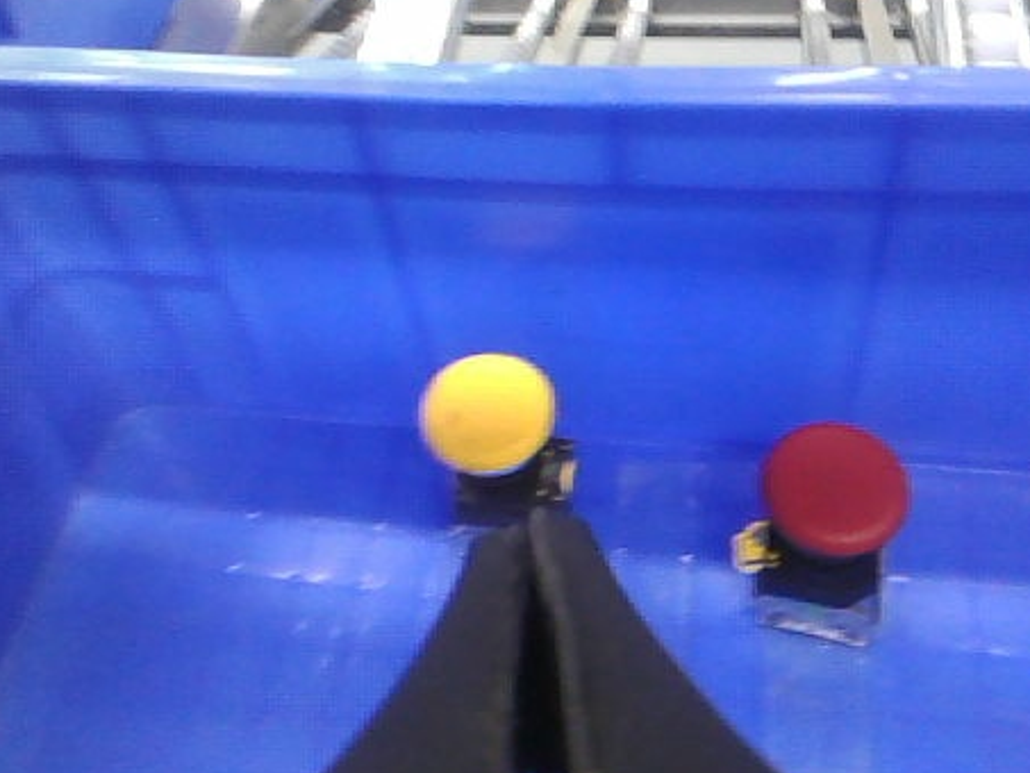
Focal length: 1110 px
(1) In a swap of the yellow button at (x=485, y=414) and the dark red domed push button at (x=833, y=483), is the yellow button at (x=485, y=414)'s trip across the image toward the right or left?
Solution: right
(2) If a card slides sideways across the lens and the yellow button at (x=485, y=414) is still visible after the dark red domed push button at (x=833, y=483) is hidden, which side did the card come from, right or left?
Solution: right
